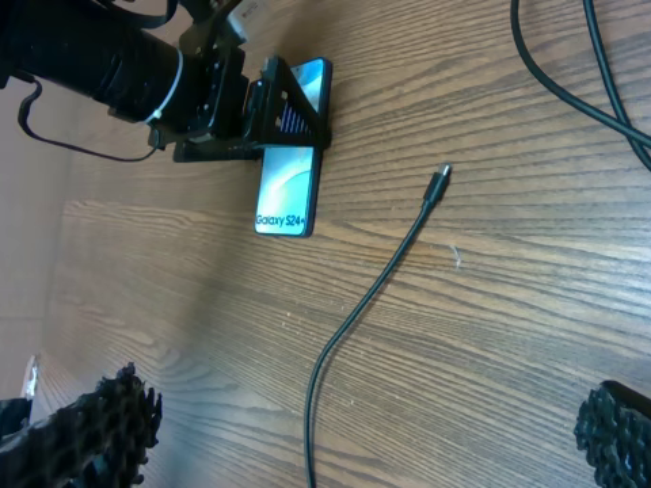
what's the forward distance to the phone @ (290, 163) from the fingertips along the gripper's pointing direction 30.8 cm.
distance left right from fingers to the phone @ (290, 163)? Left: 7.9 cm.
